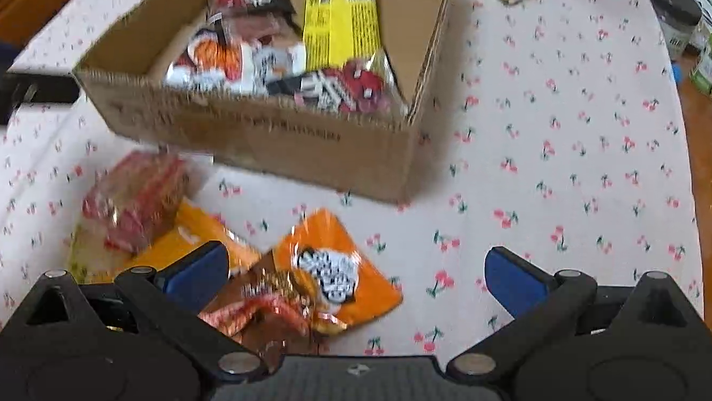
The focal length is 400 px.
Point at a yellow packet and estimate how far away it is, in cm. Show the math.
Location: (340, 18)
Endpoints: (304, 24), (377, 16)
Size in the image = sqrt((377 - 304)**2 + (24 - 16)**2) = 73 px
True size ~ 6.4 cm
Distance = focal length * true size / size in the image = 400 * 6.4 / 73 = 35.1 cm
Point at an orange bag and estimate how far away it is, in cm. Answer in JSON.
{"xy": [352, 294], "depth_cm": 22.2}
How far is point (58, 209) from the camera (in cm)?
26.1
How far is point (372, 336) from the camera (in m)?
0.213
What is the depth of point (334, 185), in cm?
26.0
